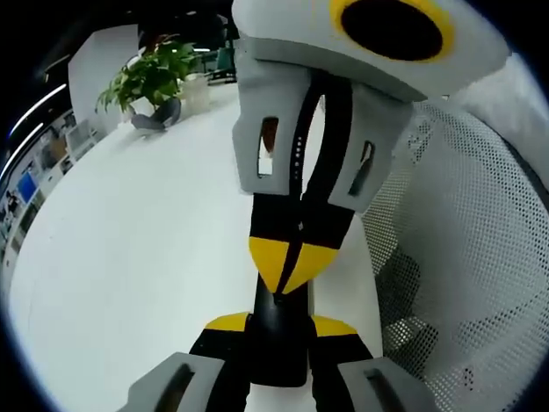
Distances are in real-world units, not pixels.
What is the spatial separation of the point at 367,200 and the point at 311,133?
0.307m

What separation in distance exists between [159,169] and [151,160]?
6.9 cm

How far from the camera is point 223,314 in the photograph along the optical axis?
0.122 meters

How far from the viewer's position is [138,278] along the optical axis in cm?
14.0

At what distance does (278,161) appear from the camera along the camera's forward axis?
83 mm

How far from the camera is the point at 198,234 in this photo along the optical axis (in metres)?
0.179

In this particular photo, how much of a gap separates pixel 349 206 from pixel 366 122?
45 millimetres

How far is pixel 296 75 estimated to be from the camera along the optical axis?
0.065 m

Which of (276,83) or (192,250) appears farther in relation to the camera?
(192,250)

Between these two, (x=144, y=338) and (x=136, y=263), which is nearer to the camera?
(x=144, y=338)

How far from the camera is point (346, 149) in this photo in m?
0.081

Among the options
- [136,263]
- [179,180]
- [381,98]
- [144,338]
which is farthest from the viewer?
[179,180]

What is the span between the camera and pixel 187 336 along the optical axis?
0.107 m

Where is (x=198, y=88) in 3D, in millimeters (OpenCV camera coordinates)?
(-238, -370, 456)

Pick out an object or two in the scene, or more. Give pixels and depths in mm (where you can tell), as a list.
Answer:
- slim black remote control (278,352): 85 mm
- white table (141,260): 155 mm
- white mesh chair (466,260)
- potted plant (150,80)

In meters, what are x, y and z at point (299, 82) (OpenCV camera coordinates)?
(0.010, -0.054, 0.066)

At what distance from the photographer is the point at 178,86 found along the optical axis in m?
0.445

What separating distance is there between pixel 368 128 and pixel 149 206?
0.259 metres
